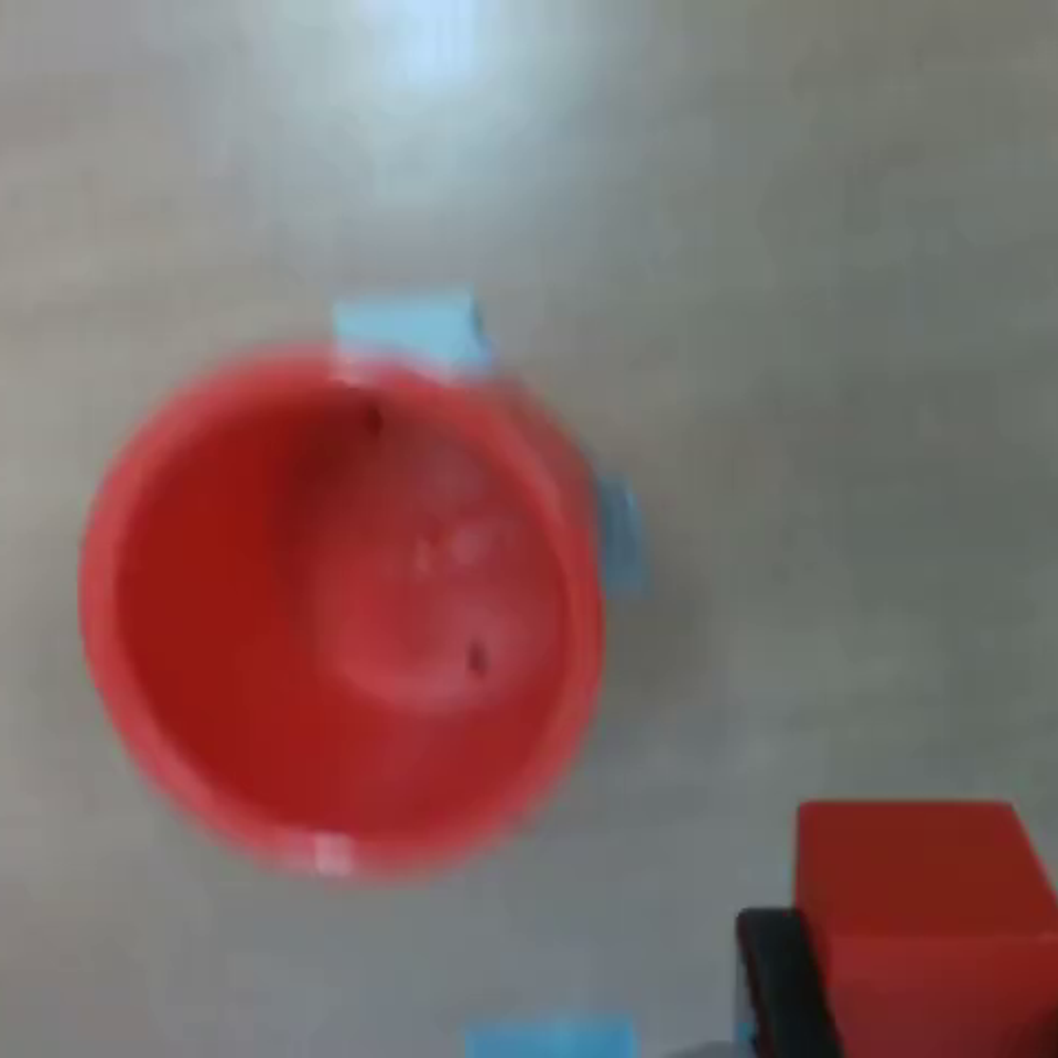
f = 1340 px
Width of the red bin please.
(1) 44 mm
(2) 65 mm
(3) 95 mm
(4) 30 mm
(3) 95 mm
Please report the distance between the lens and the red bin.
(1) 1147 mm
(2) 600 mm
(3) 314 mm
(3) 314 mm
